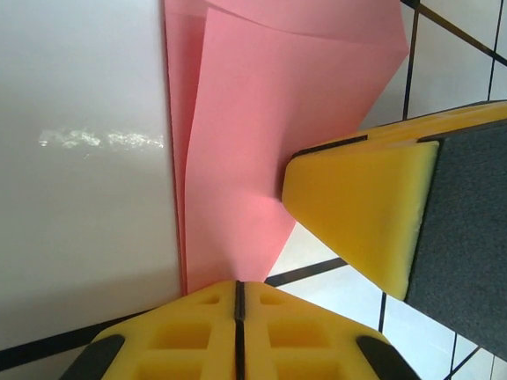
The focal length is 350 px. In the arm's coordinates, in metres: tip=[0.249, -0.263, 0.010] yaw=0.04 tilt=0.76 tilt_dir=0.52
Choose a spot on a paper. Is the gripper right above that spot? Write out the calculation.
Paper: pixel (260, 91)
Spot straight below the gripper: (233, 293)
Offset right in the image ≈ 0.008 m
Offset up in the image ≈ 0.055 m
Image right, in the arm's axes = (cos(yaw), sin(yaw)) = (cos(0.04), sin(0.04)) = (0.999, 0.040)
Image up, in the arm's axes = (-sin(yaw), cos(yaw)) = (-0.040, 0.999)
Move = offset right × image right + offset up × image up = 0.008 × (0.999, 0.040) + 0.055 × (-0.040, 0.999) = (0.006, 0.055) m
Goal = tip + move = (0.249, -0.263) + (0.006, 0.055) = (0.255, -0.208) m
Length of the move = √(0.006² + 0.055²) = 0.055 m
Lined up (within 0.02 m)? 0.055 ≥ 0.02, so no
